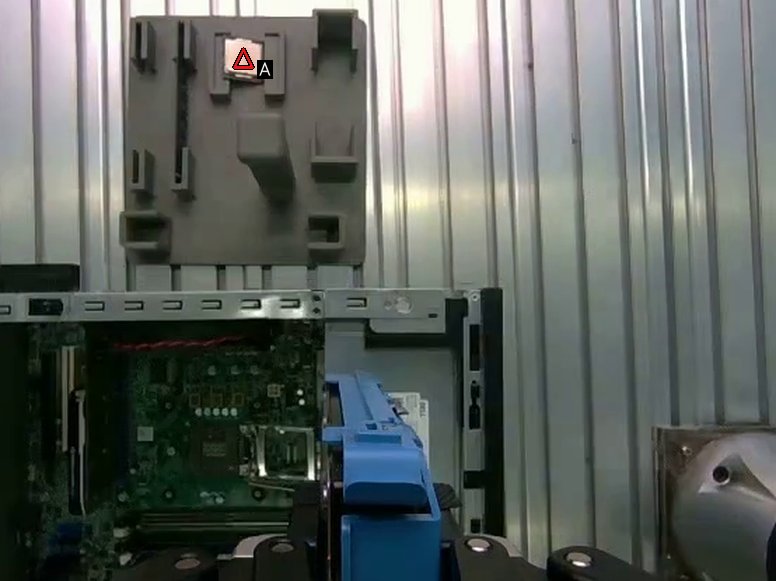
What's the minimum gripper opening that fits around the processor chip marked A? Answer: The processor chip marked A is approximately 1.3 inches in width.
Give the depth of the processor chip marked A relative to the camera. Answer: The scene depth at the processor chip marked A is 18.7 inches.
